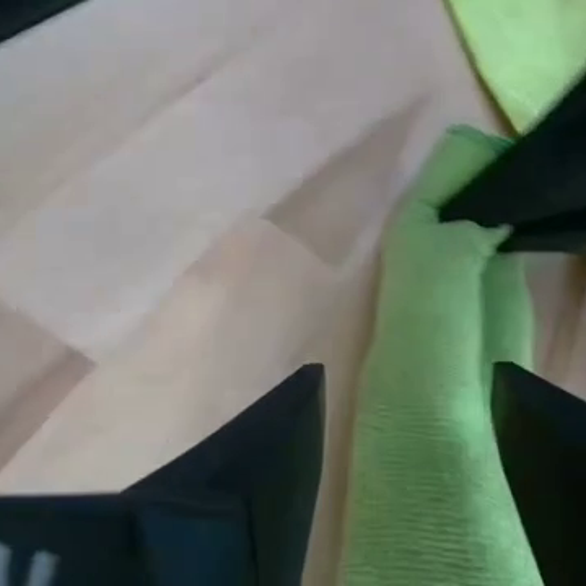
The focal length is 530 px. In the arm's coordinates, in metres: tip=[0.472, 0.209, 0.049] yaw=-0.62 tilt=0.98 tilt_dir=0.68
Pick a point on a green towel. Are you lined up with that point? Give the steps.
Green towel: at (437, 534)
Going straight down, the gripper lands at: (324, 451)
Offset right in the picture ≈ 0.023 m
Offset up in the picture ≈ -0.023 m
Picture right, in the arm's axes = (cos(yaw), sin(yaw)) = (cos(-0.62), sin(-0.62)) = (0.814, -0.581)
Picture up, in the arm's axes = (-sin(yaw), cos(yaw)) = (0.581, 0.814)
Move = offset right × picture right + offset up × picture up = 0.023 × (0.814, -0.581) + (-0.023) × (0.581, 0.814) = (0.005, -0.032) m
Goal = tip + move = (0.472, 0.209) + (0.005, -0.032) = (0.477, 0.177) m
Length of the move = √(0.005² + (-0.032)²) = 0.032 m
Lined up (within 0.02 m)? 0.032 ≥ 0.02, so no
